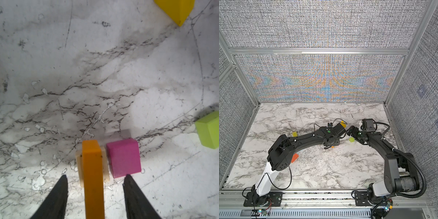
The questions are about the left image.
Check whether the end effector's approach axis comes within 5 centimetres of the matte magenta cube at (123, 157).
Yes.
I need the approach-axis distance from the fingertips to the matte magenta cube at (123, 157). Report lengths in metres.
0.026 metres ahead.
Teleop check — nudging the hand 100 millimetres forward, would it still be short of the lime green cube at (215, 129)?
No.
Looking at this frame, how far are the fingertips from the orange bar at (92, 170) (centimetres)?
1.4 centimetres.
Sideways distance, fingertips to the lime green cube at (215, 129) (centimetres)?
13.2 centimetres right, roughly.
